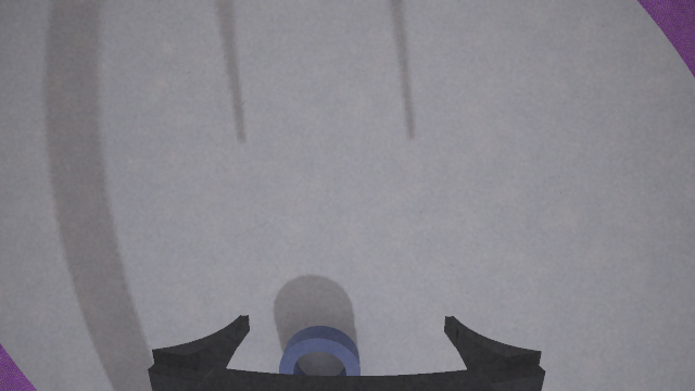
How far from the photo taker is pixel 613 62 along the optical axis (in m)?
0.201

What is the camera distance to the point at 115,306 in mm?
203

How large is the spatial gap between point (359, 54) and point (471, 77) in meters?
0.073

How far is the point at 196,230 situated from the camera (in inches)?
7.95

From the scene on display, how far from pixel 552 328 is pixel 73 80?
0.410 m

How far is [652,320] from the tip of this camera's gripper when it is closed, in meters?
0.284

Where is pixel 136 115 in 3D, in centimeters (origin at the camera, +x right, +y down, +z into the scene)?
(-14.5, -5.5, 20.0)

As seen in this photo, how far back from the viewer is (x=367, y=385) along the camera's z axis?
0.075 metres

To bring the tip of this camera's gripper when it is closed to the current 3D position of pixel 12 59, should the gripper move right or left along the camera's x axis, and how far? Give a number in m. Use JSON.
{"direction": "left", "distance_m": 0.322}

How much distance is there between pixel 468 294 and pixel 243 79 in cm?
19.7

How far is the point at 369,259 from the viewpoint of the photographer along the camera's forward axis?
0.666 ft

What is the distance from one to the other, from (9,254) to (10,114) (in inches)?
5.05

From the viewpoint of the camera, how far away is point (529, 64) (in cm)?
20.1

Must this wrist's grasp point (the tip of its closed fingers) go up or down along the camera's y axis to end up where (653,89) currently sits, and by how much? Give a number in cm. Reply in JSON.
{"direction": "up", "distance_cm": 15.2}

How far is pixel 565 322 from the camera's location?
205 millimetres

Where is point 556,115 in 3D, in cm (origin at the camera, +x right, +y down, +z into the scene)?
(14.4, -5.5, 20.2)

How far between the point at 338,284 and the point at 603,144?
215 mm

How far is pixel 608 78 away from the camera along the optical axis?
0.201 meters

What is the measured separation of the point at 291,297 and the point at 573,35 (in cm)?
27.6

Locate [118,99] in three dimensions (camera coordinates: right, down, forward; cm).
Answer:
(-16.2, -6.8, 19.9)

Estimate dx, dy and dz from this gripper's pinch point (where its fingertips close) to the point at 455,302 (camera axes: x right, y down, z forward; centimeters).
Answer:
(6.9, 0.7, 5.2)

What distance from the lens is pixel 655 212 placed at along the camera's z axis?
8.04 inches
